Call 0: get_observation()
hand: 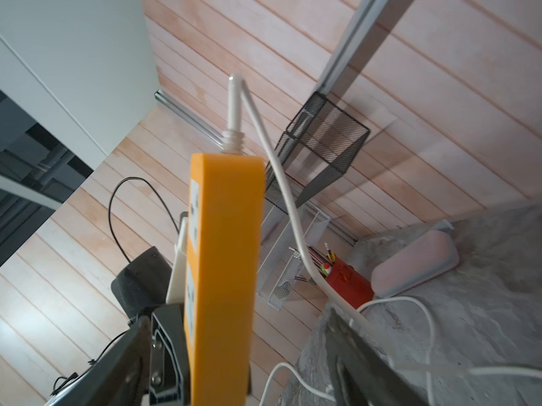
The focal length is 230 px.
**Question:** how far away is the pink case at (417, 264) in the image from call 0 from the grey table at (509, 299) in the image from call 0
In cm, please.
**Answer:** I get 13.2 centimetres.

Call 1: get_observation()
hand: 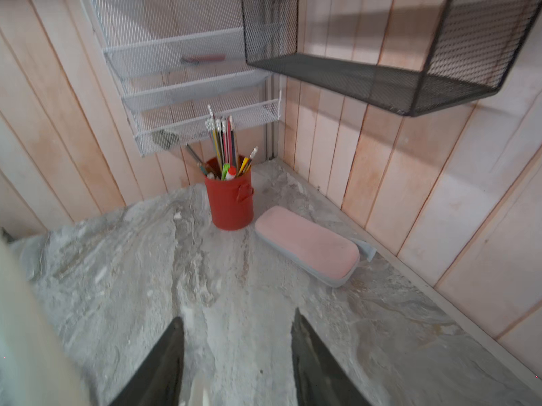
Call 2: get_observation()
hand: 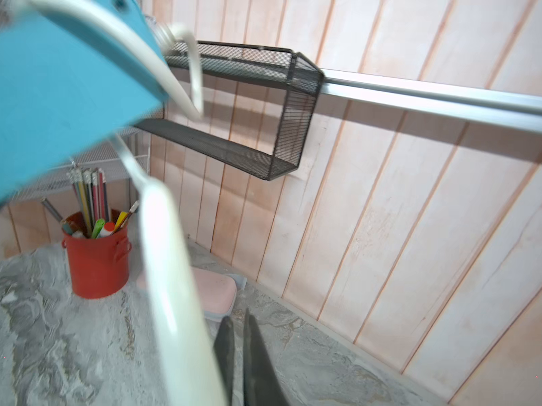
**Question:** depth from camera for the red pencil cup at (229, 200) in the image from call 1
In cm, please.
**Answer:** Looks like 41.6 centimetres.

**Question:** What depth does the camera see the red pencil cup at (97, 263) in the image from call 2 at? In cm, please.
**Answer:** Approximately 32.5 centimetres.

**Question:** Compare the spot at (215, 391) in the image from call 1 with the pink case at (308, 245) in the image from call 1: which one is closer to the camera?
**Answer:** The spot at (215, 391) in the image from call 1 is in front.

